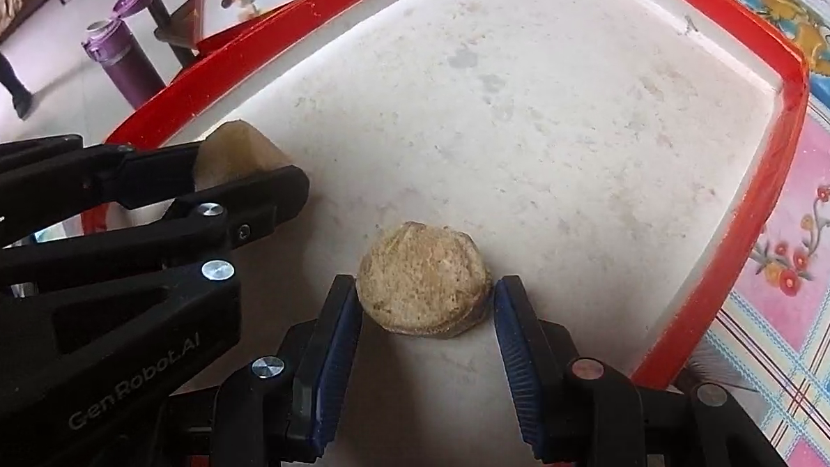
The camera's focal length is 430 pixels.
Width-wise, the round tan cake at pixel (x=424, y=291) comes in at 35mm.
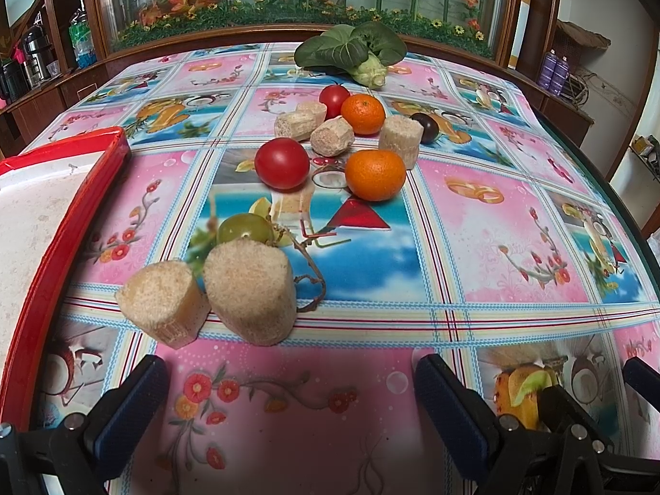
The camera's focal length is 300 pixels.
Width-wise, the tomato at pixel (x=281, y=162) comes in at 31mm.
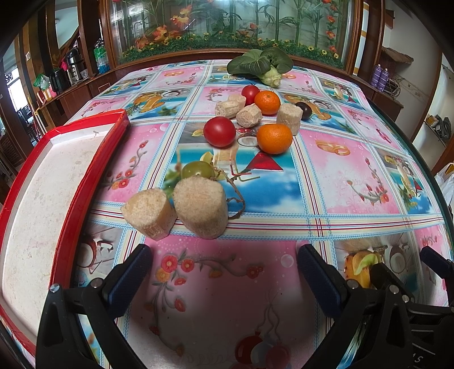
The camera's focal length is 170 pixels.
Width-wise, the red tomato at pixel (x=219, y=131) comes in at 30mm.
